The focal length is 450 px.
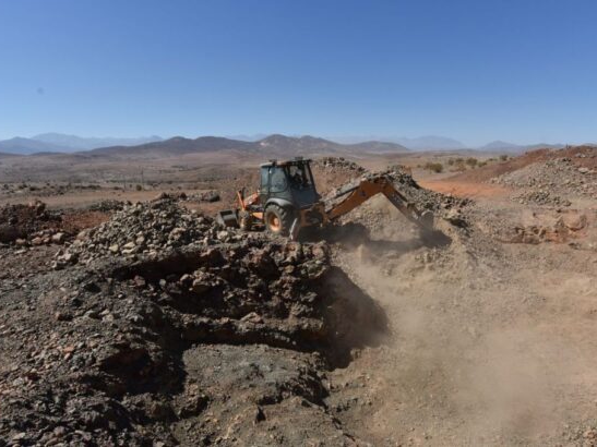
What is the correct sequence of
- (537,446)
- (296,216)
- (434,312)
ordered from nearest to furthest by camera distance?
(537,446), (434,312), (296,216)

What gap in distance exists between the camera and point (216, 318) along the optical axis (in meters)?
6.75

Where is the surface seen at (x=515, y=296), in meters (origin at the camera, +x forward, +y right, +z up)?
(8.48, 4.14, -1.38)

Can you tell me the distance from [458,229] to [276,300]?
19.5 feet

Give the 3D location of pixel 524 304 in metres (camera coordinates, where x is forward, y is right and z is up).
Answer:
(8.22, 4.17, -1.50)

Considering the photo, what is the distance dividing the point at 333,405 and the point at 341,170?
1189 centimetres

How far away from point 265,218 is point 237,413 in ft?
20.1

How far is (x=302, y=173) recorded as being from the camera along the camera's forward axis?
10.6 m

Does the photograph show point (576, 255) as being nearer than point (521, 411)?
No

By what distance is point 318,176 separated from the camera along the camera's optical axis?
1718 centimetres

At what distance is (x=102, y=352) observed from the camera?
508cm

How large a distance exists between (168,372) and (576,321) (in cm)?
677

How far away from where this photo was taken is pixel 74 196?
29.8m

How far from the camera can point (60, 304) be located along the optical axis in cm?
595

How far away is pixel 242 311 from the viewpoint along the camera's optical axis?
699cm

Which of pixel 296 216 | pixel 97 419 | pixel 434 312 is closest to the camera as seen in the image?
pixel 97 419

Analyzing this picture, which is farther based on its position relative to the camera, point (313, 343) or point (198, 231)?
point (198, 231)

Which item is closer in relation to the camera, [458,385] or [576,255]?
[458,385]

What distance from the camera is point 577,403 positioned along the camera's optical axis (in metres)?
5.72

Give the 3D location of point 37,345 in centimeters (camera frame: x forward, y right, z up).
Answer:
(522, -301, -141)

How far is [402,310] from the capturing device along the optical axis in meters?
8.10

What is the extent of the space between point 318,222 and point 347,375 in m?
4.38

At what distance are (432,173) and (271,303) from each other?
100 feet
